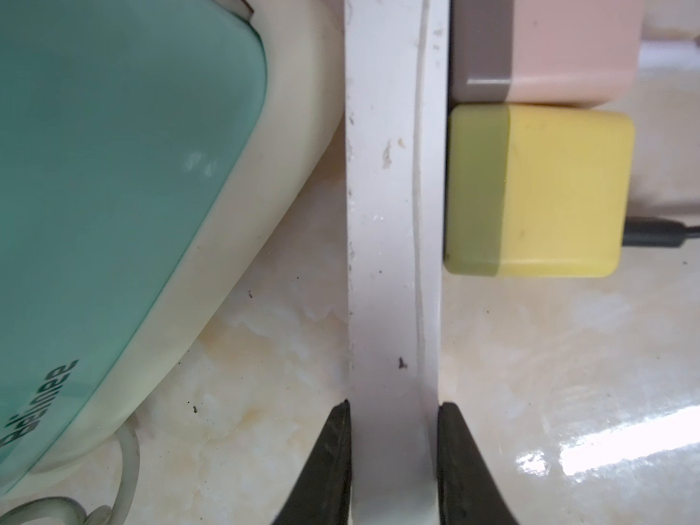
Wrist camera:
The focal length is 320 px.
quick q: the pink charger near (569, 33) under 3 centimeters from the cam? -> Nope
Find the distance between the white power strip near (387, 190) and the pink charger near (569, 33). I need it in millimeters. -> About 53 millimeters
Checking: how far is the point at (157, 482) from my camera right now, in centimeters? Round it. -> About 20 centimeters
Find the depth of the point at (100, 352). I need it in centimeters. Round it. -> About 12 centimeters
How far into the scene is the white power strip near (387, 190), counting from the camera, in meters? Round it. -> About 0.07 meters
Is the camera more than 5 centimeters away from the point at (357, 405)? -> Yep
